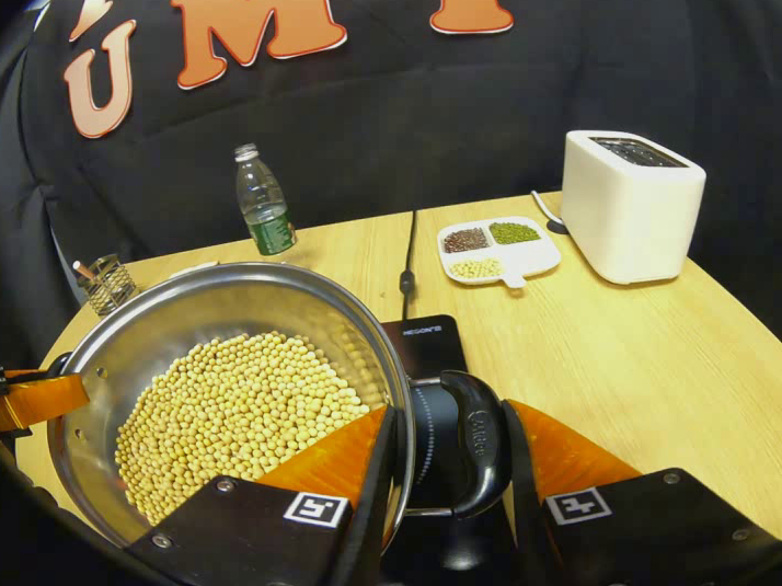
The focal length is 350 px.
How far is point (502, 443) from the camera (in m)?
0.111
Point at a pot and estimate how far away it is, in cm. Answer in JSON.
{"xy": [228, 299], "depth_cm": 23.5}
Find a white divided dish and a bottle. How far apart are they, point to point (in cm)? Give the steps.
White divided dish: at (525, 259), depth ≈ 44.6 cm
Bottle: at (257, 187), depth ≈ 41.0 cm
Offset in the image plane ≈ 36.7 cm
Depth offset = 44.6 - 41.0 = 3.6 cm
Total distance = √(offset in the image plane² + depth offset²) = √(36.7² + 3.6²) = 36.9 cm
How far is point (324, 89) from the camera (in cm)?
56.3
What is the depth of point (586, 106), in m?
0.638
